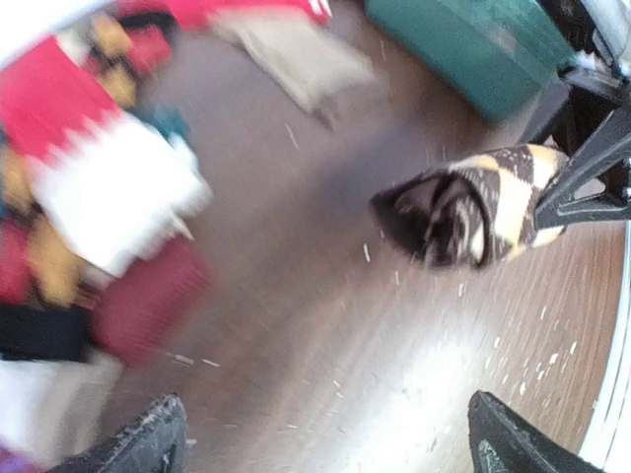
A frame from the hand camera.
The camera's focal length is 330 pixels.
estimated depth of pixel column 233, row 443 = 6 inches
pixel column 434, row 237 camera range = 5 inches
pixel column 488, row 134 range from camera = 12 inches
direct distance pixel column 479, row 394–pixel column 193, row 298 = 6 inches
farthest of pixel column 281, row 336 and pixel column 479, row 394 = pixel column 281, row 336
